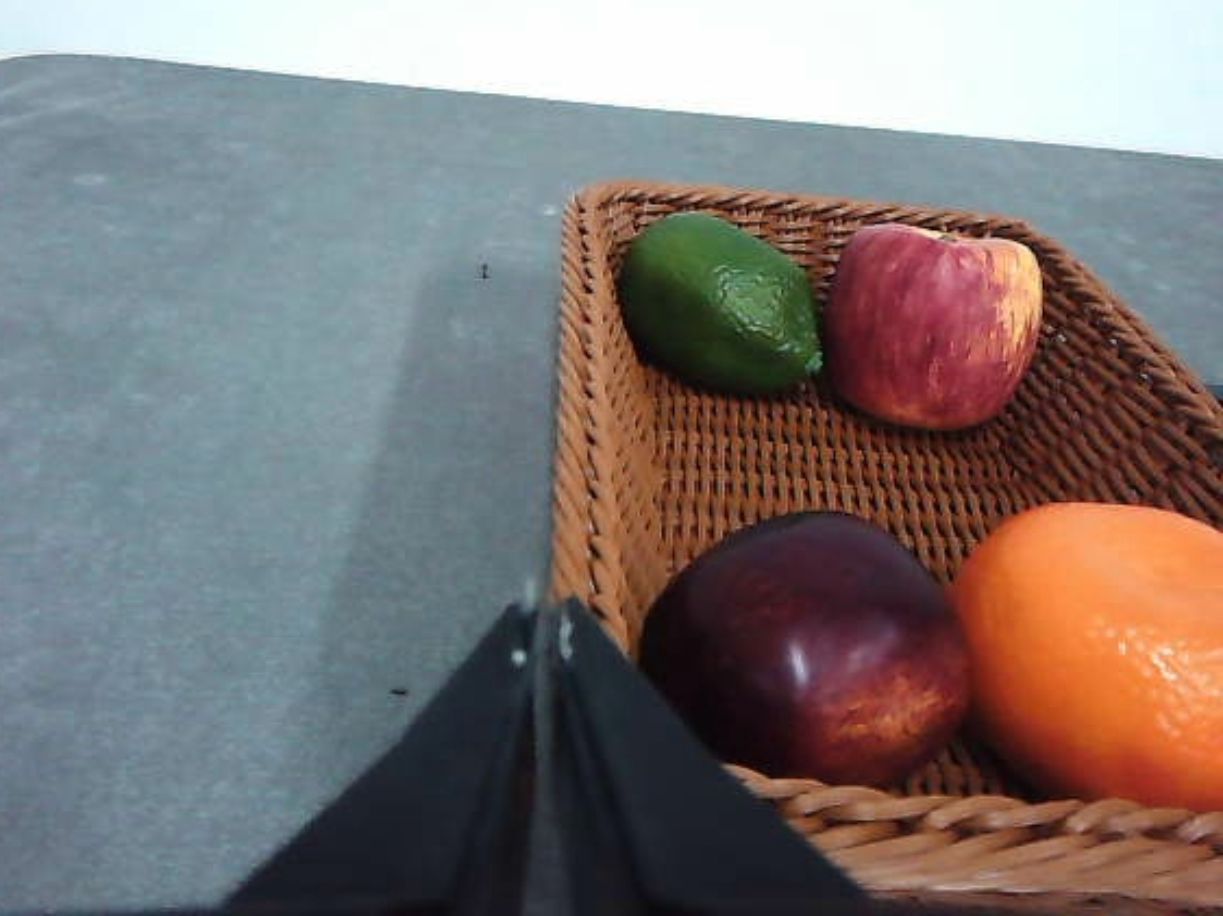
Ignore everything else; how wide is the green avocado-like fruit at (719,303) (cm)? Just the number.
5.7
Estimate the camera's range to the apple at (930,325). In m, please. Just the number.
0.324
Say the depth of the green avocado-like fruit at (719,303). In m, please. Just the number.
0.346
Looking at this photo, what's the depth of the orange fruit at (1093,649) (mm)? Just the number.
205
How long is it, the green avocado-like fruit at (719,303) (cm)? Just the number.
8.1
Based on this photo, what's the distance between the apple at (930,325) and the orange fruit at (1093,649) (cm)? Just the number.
14.1
